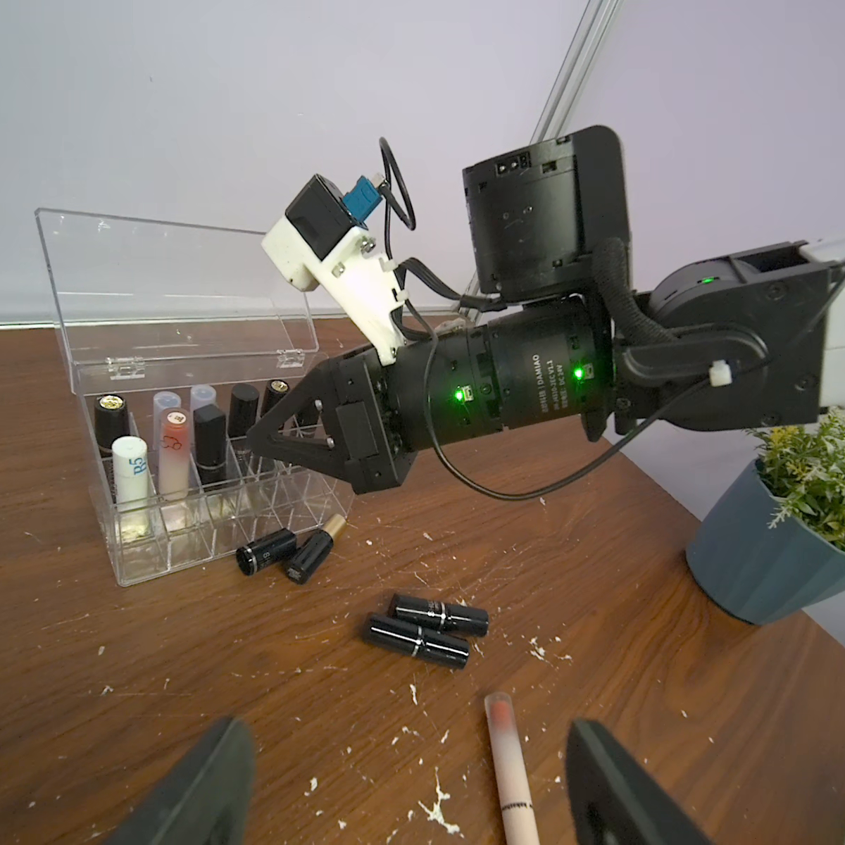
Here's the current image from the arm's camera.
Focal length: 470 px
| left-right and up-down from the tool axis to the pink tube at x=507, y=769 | 3 inches right, 8 inches down. |
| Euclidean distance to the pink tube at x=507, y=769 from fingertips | 10 inches. |
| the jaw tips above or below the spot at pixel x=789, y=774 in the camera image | Above. |
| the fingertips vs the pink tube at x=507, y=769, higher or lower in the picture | Higher. |
